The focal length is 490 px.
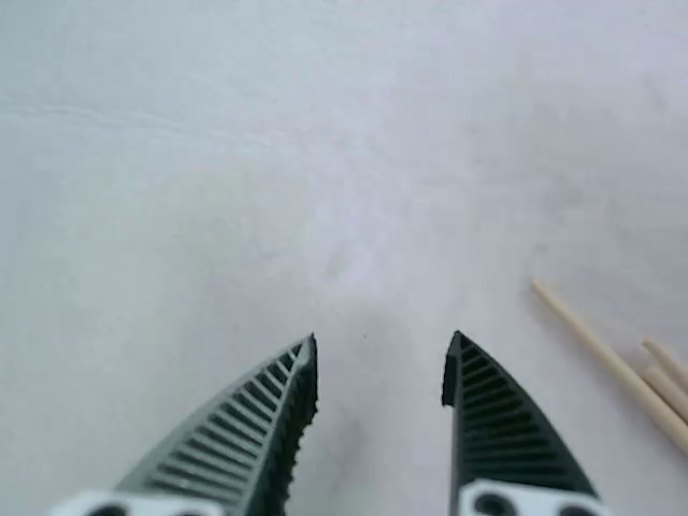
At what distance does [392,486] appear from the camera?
159mm

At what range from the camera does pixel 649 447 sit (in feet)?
0.499

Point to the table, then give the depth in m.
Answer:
[324,129], 0.209 m

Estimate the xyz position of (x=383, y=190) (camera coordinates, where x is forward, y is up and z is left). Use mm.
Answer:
(195, 24, -20)

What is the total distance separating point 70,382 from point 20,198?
0.303ft

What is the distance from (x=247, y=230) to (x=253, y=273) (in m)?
0.019

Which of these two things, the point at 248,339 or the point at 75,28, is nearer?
the point at 248,339

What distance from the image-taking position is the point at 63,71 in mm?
244

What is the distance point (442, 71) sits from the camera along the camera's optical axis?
20.9 centimetres

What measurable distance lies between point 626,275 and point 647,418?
1.85 inches

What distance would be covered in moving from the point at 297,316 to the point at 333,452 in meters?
0.049

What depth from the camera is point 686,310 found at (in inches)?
6.38

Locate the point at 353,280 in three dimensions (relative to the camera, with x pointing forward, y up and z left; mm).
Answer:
(185, -11, -8)

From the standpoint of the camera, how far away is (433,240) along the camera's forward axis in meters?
0.185

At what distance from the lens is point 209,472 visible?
0.289 feet

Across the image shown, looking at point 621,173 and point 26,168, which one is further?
point 26,168

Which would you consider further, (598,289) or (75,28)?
(75,28)

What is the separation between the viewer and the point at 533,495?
0.261 feet
